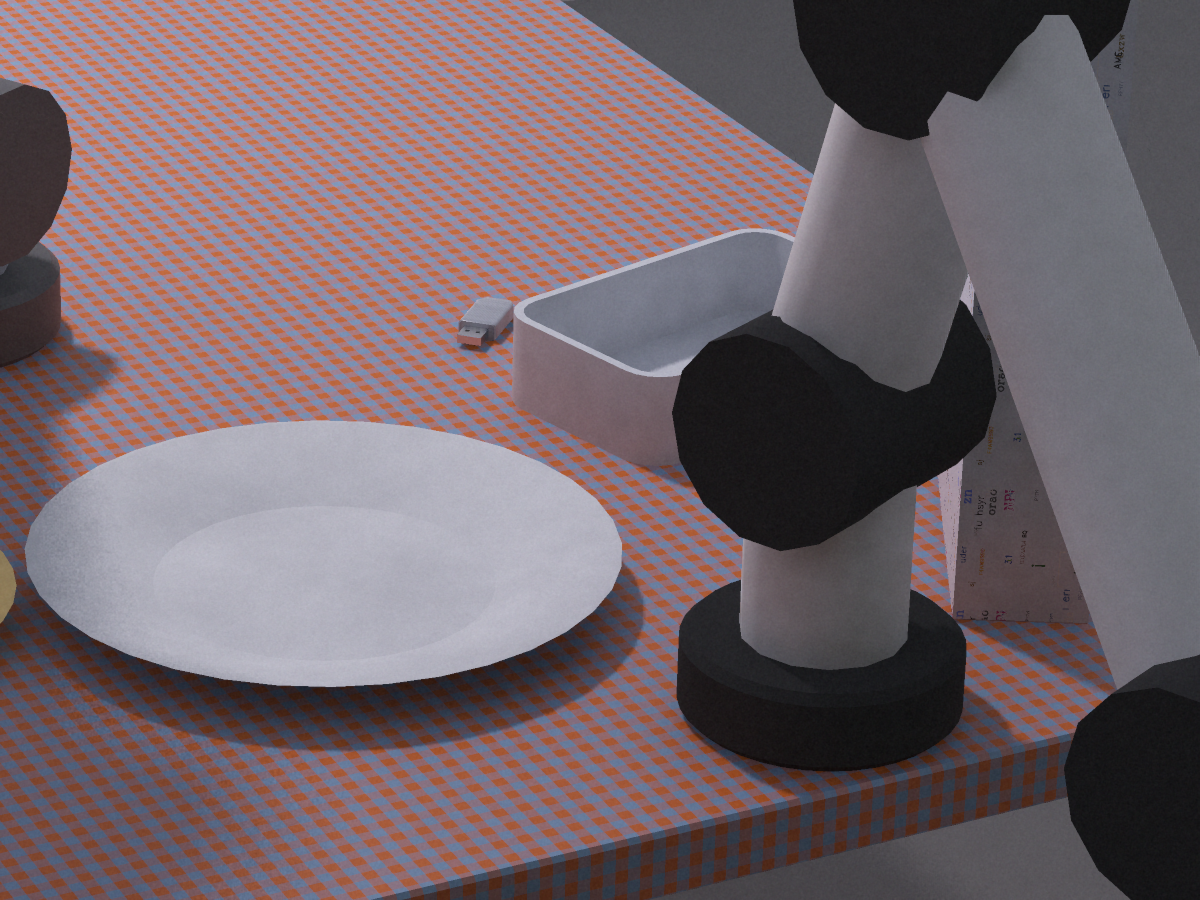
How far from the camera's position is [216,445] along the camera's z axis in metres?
2.074

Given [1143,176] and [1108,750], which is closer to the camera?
[1108,750]

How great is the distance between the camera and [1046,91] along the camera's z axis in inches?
66.70

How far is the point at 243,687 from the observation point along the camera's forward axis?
190.8cm

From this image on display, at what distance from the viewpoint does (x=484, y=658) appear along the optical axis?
1896mm

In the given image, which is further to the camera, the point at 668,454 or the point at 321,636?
the point at 668,454

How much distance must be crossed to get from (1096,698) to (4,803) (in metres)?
0.449

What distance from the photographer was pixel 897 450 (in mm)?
1809

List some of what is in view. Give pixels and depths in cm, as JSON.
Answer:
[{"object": "plate", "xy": [323, 553], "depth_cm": 201.1}]

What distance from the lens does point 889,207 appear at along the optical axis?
175.9 cm

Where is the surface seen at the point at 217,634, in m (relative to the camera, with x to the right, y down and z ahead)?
(-0.159, 0.077, 1.941)

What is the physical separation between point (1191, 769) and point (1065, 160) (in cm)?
23.3

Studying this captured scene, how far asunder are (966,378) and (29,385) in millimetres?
525

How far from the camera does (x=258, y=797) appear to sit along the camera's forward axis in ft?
5.991

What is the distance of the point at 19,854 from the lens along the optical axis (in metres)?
1.781

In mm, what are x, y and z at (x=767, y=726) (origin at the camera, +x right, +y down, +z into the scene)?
(66, 110, 1850)

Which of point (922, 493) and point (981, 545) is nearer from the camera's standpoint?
point (981, 545)

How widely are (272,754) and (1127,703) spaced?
402mm
